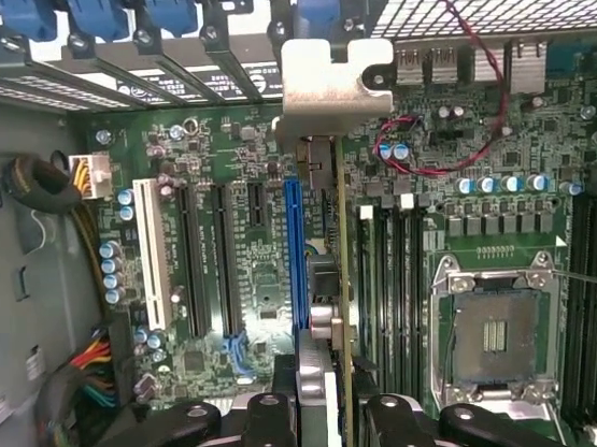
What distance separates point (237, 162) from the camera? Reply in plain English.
The camera sees point (237, 162) at a depth of 24.1 cm.
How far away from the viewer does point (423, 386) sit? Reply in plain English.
The range from the camera to point (423, 386) is 25.5 cm.
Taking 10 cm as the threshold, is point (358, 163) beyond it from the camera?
yes
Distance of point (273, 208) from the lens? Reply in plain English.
Point (273, 208) appears at a camera distance of 24.3 cm.
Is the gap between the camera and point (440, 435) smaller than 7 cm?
no
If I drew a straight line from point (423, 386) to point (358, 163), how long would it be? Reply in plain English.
Measured point to point, point (423, 386) and point (358, 163) are 14.1 cm apart.
